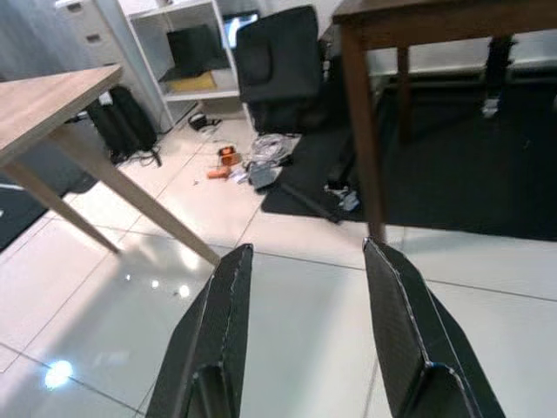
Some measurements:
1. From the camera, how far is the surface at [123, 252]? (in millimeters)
1296 mm
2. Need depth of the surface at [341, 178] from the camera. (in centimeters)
108.8 cm
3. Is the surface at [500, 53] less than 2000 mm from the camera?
yes
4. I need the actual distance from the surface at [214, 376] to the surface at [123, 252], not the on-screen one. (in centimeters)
136.1 cm
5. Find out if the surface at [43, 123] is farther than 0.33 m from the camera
yes
